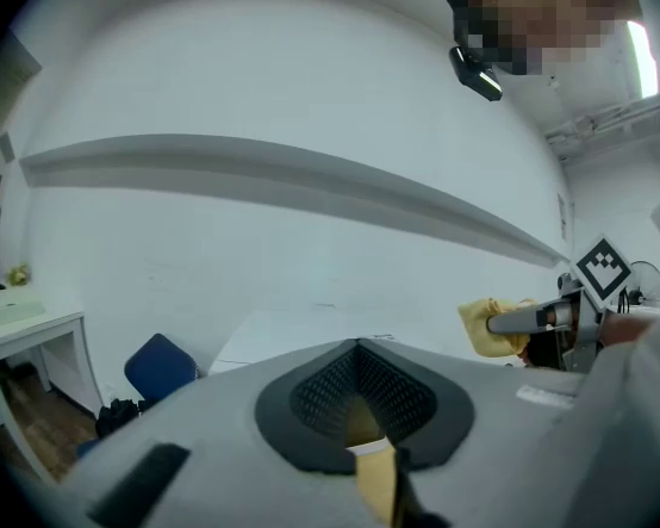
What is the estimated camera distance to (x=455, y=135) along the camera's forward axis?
0.62m

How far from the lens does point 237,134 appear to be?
45.9 cm

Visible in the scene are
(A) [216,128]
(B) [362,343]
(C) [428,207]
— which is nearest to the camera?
(B) [362,343]

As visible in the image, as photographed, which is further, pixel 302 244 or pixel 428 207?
pixel 428 207

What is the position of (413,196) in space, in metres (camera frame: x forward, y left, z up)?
(0.722, -0.375, 0.307)

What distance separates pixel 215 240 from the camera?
602 mm

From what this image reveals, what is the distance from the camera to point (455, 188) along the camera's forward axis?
62.8 cm

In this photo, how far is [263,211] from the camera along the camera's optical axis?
2.097 ft

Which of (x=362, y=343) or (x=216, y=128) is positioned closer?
(x=362, y=343)

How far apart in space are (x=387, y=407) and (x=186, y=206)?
815mm

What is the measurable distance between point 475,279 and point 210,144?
1435 millimetres

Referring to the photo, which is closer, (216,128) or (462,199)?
(216,128)

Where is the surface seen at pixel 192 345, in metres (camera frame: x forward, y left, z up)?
(0.576, 0.527, -0.310)

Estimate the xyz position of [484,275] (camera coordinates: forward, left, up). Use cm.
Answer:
(89.2, -95.9, -8.6)

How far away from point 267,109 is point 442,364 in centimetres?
73.9

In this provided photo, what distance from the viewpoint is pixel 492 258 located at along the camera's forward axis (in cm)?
91.6

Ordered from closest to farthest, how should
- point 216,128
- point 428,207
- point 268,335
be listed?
point 268,335
point 216,128
point 428,207

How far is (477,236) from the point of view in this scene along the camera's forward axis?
2.881 feet

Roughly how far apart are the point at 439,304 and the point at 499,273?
64.8cm

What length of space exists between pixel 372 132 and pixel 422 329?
88.7cm

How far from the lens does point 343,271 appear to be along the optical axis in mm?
701

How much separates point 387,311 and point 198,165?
3.257 feet

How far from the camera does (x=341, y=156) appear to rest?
0.53 m
